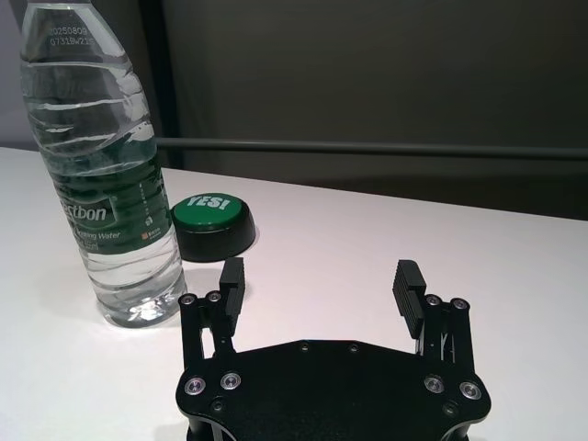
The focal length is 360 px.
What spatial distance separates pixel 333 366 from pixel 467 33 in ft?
2.68

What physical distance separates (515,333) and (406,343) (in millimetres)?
80

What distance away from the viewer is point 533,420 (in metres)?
0.20

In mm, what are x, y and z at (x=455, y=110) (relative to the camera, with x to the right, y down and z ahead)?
(353, -253, 799)

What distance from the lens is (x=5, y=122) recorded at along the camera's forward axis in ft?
1.95

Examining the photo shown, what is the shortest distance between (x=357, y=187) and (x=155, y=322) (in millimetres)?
751

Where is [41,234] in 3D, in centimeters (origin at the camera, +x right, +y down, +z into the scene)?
(-26.7, 1.1, 37.7)

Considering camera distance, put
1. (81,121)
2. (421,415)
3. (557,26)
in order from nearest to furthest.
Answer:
1. (421,415)
2. (81,121)
3. (557,26)

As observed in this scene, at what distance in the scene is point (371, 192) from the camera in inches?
37.38

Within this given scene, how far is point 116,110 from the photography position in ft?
0.64

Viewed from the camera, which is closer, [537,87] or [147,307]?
[147,307]

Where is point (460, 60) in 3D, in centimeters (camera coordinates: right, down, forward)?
(34.2, -34.1, 74.5)

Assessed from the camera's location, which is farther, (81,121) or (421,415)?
(81,121)

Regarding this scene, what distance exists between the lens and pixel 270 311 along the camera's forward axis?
0.913 ft

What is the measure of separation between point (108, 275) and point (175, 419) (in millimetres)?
100

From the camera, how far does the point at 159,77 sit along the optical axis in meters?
0.89

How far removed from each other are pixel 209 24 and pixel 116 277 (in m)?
0.74

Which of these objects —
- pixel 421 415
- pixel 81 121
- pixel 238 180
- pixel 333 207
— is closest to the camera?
pixel 421 415

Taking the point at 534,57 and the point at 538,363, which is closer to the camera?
the point at 538,363

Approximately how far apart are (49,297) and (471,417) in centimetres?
31.9

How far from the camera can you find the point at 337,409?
95mm

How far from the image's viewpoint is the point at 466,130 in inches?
32.12

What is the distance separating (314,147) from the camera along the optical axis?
27.23 inches
